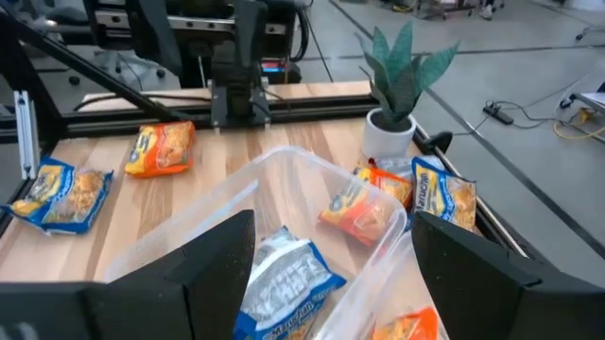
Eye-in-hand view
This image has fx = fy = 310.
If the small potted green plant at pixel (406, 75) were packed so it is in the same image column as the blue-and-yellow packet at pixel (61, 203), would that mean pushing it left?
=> Yes
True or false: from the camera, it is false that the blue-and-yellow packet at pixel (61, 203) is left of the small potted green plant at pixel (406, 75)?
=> False
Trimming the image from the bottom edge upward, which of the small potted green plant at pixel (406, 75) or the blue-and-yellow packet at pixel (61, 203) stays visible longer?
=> The small potted green plant
